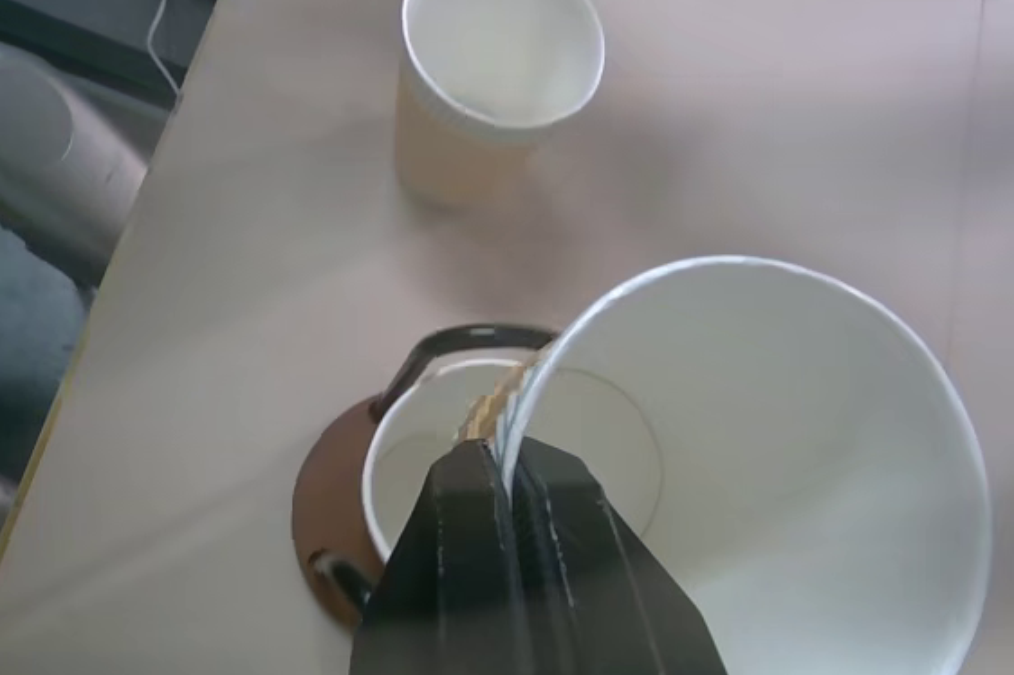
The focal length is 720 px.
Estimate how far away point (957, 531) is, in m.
0.089
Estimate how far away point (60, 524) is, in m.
0.265
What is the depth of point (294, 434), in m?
0.288
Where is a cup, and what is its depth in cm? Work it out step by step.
Location: (502, 62)
Edges: (399, 83), (598, 83)
Size in the image = 598 - 399 = 199 px
Real size: about 7.2 cm
Distance = focal length * real size / size in the image = 720 * 7.2 / 199 = 26.1 cm
